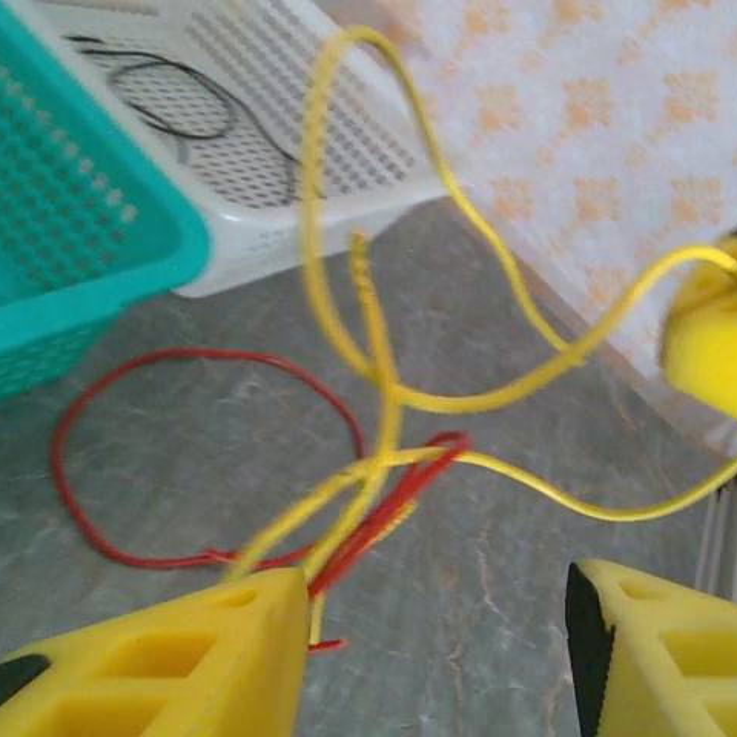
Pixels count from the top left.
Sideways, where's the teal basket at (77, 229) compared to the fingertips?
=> The TCP must translate sideways to align with the teal basket at (77, 229), by 17.4 cm left.
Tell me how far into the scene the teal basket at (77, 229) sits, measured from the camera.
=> The distance from the camera to the teal basket at (77, 229) comes out to 28.8 cm.
